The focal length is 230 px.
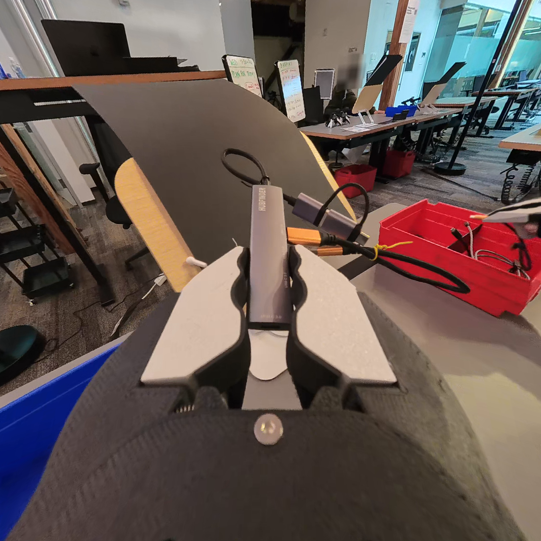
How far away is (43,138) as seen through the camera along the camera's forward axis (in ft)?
8.38

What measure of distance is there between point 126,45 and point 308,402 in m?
1.69

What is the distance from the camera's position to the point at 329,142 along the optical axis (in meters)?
2.42

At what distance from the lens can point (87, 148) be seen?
3174 mm

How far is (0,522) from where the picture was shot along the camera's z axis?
26.7 cm

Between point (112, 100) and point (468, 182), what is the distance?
3.81 metres

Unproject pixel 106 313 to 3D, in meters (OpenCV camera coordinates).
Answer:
(-1.099, 0.285, 1.526)

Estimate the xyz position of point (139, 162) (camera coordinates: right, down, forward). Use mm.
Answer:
(-163, -134, 283)

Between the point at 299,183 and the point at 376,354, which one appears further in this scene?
the point at 299,183

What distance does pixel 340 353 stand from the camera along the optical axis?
6.9 cm

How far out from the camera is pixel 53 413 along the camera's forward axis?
30.6cm

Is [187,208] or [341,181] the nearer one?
[187,208]

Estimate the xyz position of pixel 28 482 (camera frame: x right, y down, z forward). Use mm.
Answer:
(-312, 273, 295)

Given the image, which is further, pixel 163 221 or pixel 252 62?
pixel 252 62

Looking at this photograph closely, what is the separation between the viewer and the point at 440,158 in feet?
11.75

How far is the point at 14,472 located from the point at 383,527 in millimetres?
499

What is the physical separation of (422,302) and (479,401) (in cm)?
19.5

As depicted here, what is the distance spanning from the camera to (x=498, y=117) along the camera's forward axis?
15.342 ft

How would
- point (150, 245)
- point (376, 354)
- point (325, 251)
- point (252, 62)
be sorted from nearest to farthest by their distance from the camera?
point (376, 354)
point (325, 251)
point (150, 245)
point (252, 62)

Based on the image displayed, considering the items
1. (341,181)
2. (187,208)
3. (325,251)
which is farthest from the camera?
(341,181)

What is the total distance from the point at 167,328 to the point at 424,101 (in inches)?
157.65

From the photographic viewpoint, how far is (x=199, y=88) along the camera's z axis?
437 mm

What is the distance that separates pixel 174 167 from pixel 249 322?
0.28 metres
